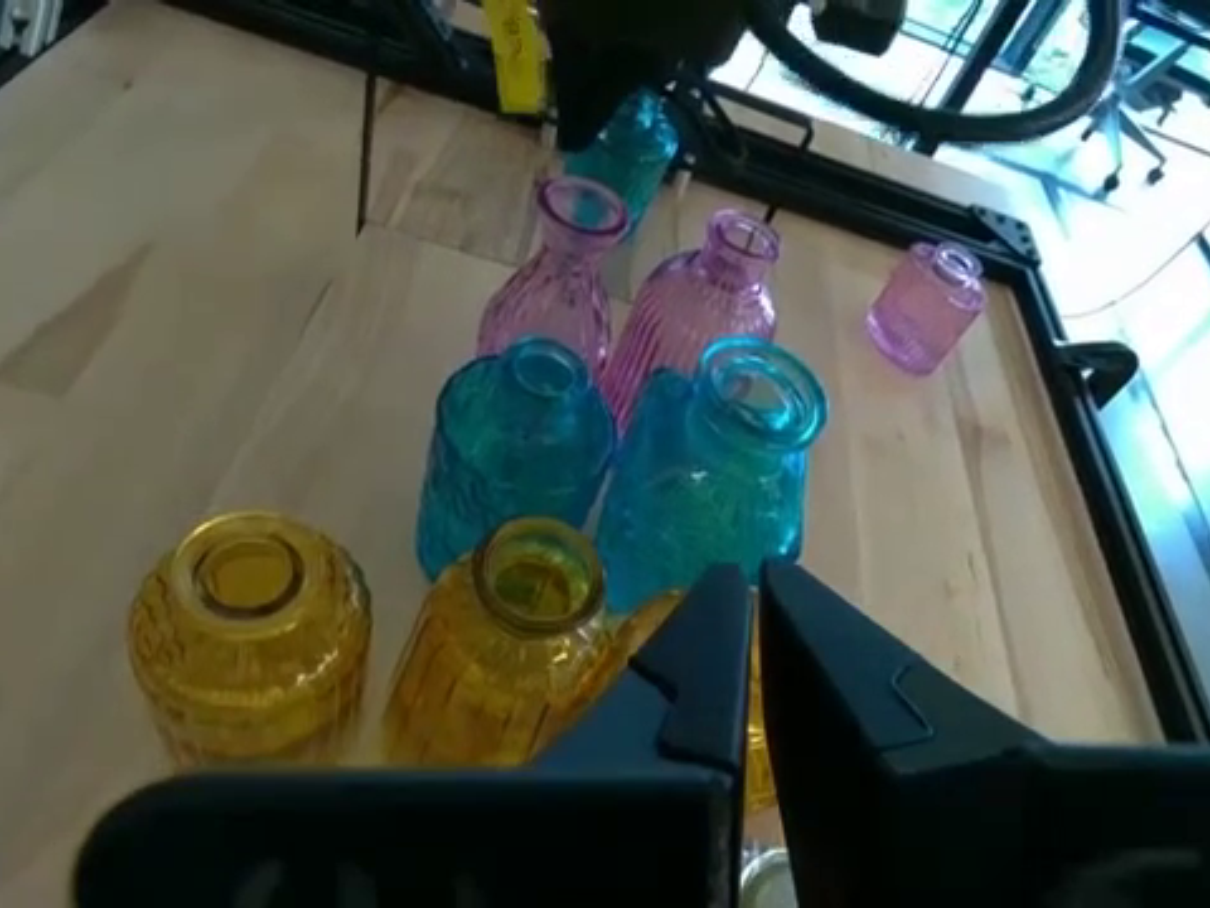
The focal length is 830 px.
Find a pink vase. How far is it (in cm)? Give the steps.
Position in the image: (699, 298)
Opposite edges: (611, 359), (777, 254)
Apparent size = √((777 − 611)² + (359 − 254)²) = 196 px
True size ≈ 8.3 cm
Depth = focal length × true size / apparent size = 830 × 8.3 / 196 = 35.1 cm
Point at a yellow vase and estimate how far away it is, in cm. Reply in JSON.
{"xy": [250, 614], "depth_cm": 20.4}
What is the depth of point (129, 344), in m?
0.396
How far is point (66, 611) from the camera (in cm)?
31.3
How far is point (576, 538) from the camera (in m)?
0.229
